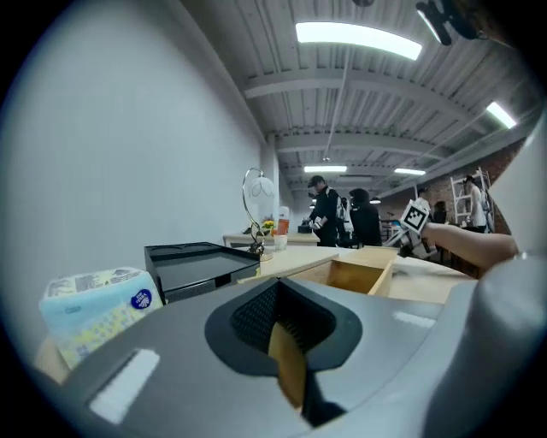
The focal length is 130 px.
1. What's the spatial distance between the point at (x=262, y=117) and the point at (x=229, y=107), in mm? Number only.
1296
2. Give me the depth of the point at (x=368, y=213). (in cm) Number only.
116.1
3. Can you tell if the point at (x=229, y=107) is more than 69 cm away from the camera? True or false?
true
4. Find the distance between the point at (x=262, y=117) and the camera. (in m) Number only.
2.470
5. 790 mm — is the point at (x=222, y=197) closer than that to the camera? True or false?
false
